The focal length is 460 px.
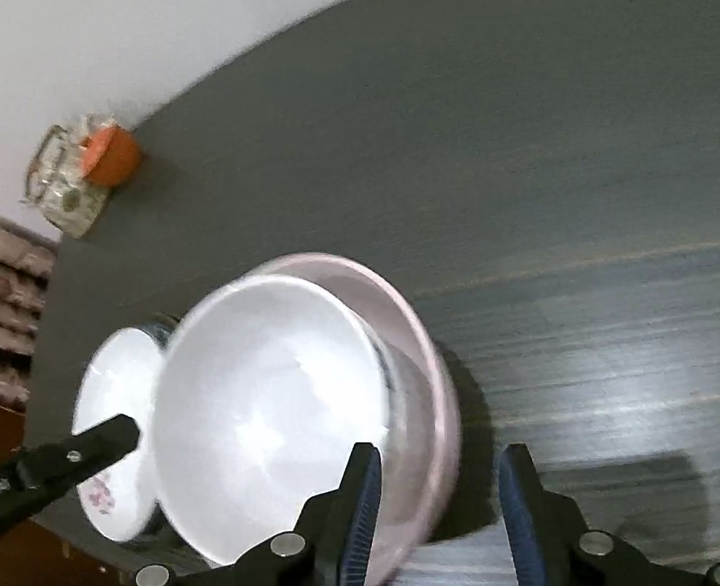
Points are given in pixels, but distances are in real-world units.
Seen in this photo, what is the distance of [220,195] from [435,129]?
197mm

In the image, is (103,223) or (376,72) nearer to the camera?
(376,72)

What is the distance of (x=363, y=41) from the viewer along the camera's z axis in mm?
360

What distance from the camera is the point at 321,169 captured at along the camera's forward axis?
1.043 feet

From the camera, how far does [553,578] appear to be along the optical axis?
0.200 feet

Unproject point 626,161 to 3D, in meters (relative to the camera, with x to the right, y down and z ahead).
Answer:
(0.133, -0.071, 0.201)

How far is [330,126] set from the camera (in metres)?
0.332

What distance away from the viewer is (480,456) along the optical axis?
191mm

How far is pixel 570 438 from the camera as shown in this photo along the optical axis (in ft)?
0.560

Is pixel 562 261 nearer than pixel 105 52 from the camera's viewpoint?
Yes

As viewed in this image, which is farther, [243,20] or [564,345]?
[243,20]

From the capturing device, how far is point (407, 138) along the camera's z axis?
0.284 meters

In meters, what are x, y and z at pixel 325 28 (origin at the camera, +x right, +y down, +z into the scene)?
(-0.044, -0.263, 0.405)

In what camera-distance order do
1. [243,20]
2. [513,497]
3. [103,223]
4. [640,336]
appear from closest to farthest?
[513,497] → [640,336] → [243,20] → [103,223]

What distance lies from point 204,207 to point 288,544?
1.176ft

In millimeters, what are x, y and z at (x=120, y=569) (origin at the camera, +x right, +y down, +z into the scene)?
(-223, 229, 310)

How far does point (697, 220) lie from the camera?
171mm

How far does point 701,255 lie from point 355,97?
0.865 ft

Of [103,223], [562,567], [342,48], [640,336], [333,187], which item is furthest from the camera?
[103,223]

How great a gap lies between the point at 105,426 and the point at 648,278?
27.1 centimetres

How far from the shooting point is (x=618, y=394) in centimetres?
16.7

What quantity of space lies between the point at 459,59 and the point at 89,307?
459mm

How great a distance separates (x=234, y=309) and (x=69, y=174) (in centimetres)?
48.5
